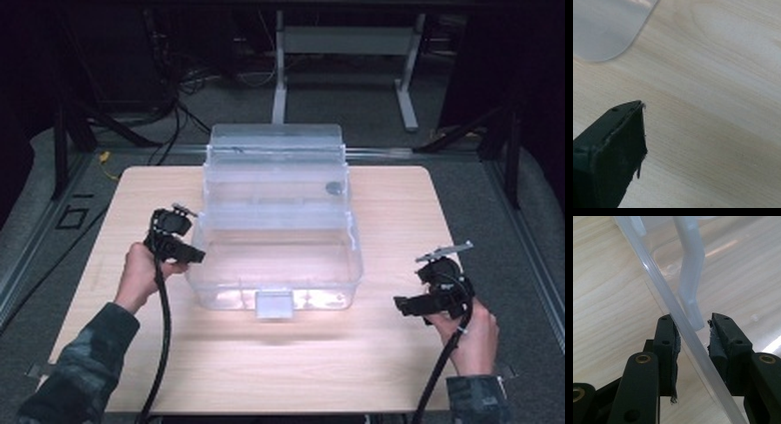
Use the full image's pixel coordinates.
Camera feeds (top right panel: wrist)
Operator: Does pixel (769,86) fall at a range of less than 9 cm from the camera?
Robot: No
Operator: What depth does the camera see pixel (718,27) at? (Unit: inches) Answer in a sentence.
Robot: Along the camera's viewing axis, pixel (718,27) is 7.5 in out.
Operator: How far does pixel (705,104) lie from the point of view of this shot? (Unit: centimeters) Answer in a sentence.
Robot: Pixel (705,104) sits 17.9 cm from the camera.
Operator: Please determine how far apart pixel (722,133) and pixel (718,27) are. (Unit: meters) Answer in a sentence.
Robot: Pixel (722,133) and pixel (718,27) are 0.080 m apart.
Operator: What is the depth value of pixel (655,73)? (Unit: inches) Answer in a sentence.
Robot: In camera coordinates, pixel (655,73) has a depth of 7.4 in.
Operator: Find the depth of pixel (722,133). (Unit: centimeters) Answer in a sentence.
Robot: Seen from the camera, pixel (722,133) lies at a depth of 17.2 cm.
